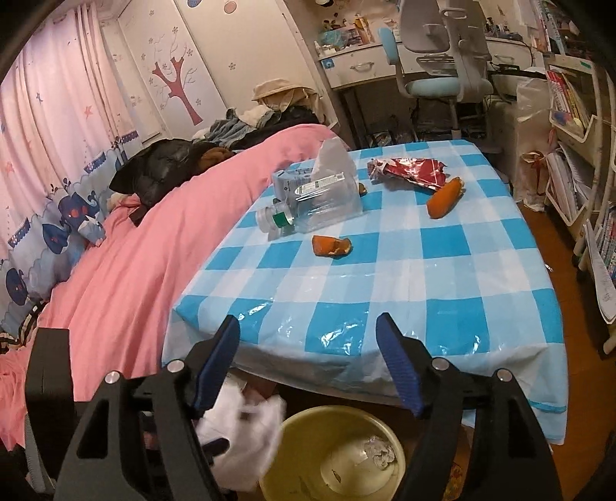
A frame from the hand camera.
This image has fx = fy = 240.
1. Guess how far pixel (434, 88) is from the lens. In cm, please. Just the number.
62.9
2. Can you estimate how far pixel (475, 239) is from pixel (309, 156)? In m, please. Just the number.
0.602
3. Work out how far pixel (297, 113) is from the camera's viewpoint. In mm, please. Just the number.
1028
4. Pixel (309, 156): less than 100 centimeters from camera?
Yes.
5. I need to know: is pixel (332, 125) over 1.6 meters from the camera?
No.
